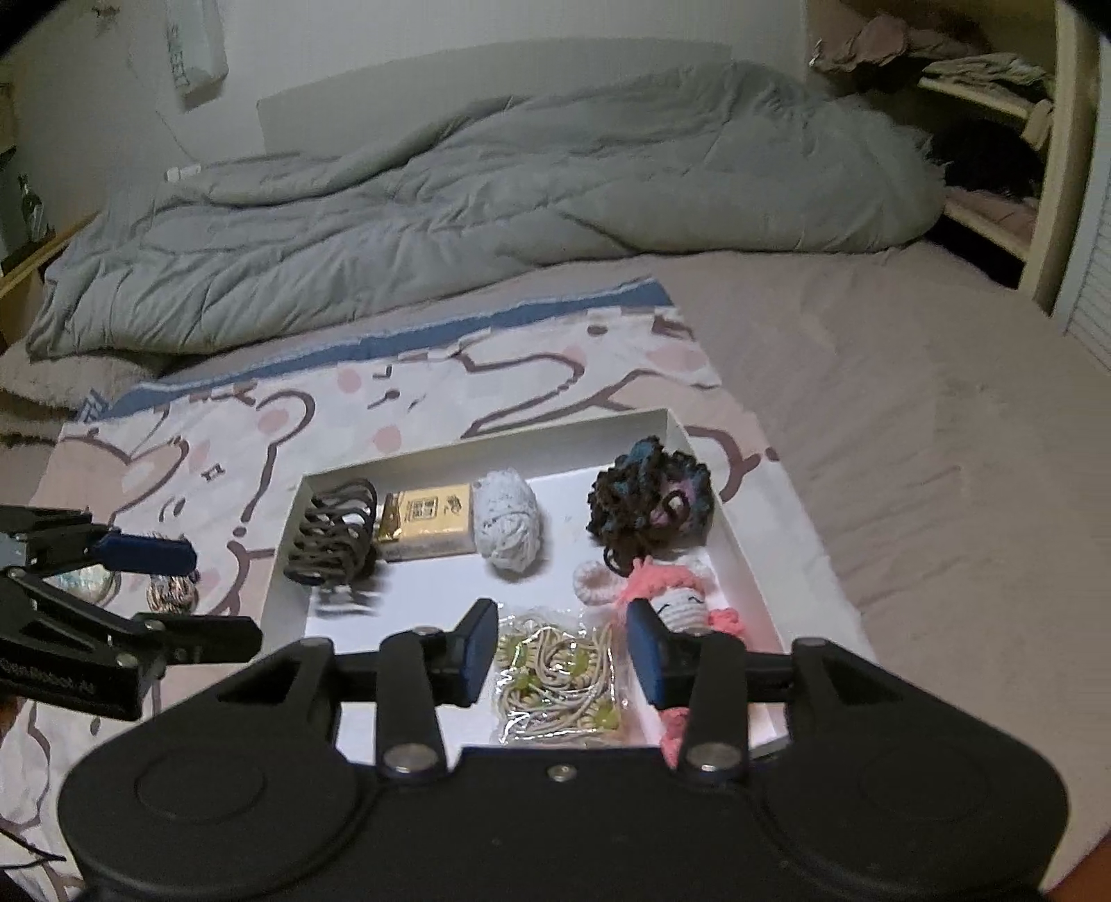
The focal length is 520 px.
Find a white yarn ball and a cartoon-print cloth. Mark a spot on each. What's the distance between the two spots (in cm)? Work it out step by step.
White yarn ball: pixel (507, 512), depth ~ 35.7 cm
Cartoon-print cloth: pixel (210, 467), depth ~ 48.8 cm
Gap across the image ~ 36.8 cm
Depth gap = 48.8 - 35.7 = 13.1 cm
Straight-line distance = sqrt(gap across the image**2 + depth gap**2) = sqrt(36.8**2 + 13.1**2) = 39.1 cm
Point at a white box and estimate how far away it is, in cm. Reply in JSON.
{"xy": [561, 458], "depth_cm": 43.0}
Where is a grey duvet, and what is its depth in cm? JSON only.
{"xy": [703, 157], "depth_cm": 79.8}
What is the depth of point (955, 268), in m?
0.696
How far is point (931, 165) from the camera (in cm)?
74.4
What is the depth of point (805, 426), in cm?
47.5
